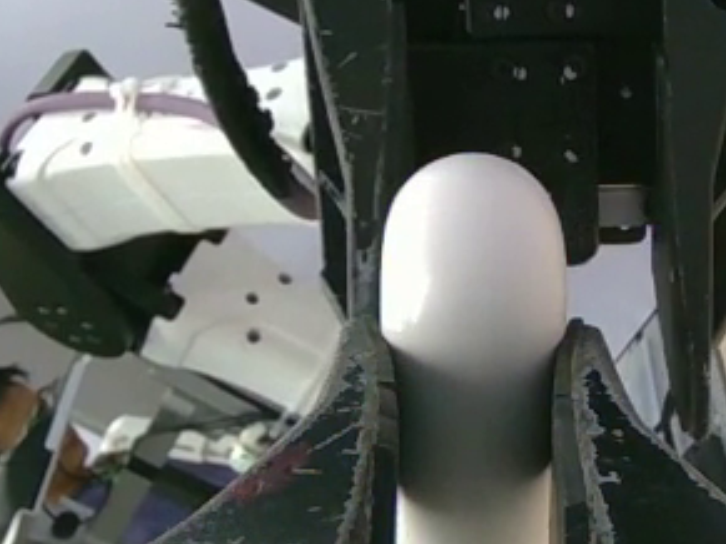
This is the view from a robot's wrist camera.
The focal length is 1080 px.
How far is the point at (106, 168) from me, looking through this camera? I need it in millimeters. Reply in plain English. That's 453 millimetres.
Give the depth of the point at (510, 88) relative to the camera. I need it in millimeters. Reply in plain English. It's 217 millimetres away.
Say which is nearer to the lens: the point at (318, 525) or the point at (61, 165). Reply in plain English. The point at (318, 525) is nearer the lens.
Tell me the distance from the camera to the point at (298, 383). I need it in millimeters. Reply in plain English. Close to 559 millimetres.
